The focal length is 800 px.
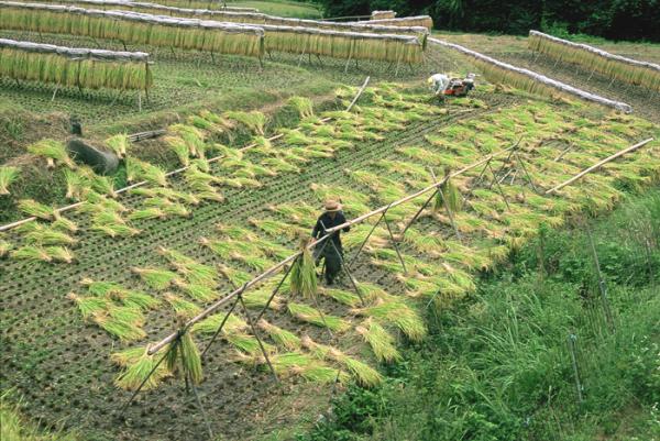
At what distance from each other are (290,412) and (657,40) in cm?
2554

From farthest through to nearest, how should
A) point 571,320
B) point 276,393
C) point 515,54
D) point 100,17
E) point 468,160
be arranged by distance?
point 515,54 → point 100,17 → point 468,160 → point 571,320 → point 276,393

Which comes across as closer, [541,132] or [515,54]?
[541,132]

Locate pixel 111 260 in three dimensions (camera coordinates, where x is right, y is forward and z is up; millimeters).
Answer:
(-2350, 8562, -426)

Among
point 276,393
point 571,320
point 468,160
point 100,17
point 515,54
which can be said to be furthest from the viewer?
point 515,54

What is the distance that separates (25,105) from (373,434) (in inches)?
311

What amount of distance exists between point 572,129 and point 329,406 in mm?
9622

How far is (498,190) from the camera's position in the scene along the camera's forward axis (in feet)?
37.8

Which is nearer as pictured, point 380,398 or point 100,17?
point 380,398

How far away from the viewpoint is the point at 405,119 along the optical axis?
14.0 meters

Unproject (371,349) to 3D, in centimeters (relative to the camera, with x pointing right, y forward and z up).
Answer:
(39, 751, -121)

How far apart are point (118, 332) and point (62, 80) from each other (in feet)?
19.9

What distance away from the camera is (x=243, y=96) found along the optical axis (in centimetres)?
1304

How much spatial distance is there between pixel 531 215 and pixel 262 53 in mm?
6695

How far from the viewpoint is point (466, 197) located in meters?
11.2

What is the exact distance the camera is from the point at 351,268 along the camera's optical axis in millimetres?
9039

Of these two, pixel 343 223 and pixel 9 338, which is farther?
pixel 343 223

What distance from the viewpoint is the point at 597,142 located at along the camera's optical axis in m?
14.1

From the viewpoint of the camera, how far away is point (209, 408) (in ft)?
21.7

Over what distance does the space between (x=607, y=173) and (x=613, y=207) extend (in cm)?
122

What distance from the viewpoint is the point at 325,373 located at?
6.99m

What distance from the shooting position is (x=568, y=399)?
7035 millimetres

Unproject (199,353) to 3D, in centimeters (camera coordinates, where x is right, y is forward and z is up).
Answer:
(-116, 709, -119)
